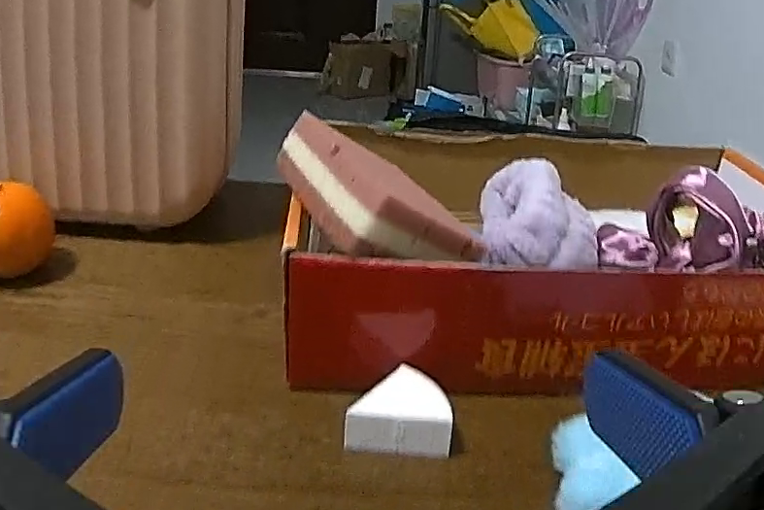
Locate the dark brown wooden table and estimate the distance from the camera (centimetres).
Answer: (186, 354), 35.2 centimeters
How wide is the white wedge sponge from the gripper's point of view?
Answer: 4.2 centimeters
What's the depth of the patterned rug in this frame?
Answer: I don't see the patterned rug anywhere in the frame.
